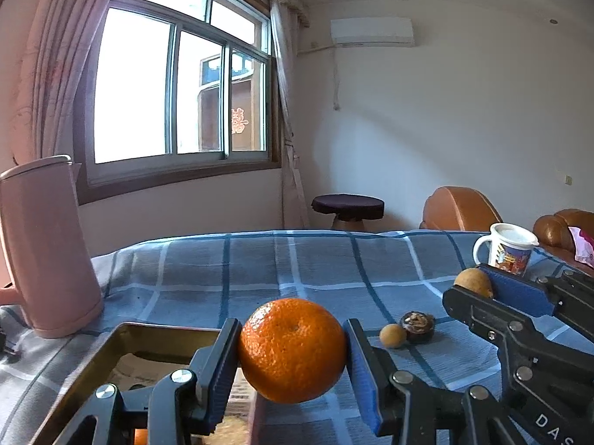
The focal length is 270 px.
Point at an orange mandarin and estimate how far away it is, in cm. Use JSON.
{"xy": [291, 349], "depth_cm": 9.5}
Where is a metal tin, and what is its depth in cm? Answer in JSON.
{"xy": [156, 332], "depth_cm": 22.6}
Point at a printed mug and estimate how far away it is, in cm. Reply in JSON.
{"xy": [506, 249], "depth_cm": 33.9}
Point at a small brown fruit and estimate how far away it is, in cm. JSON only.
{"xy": [393, 335], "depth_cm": 25.6}
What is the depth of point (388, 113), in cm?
213.4
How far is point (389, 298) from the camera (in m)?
0.356
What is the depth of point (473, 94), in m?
1.701
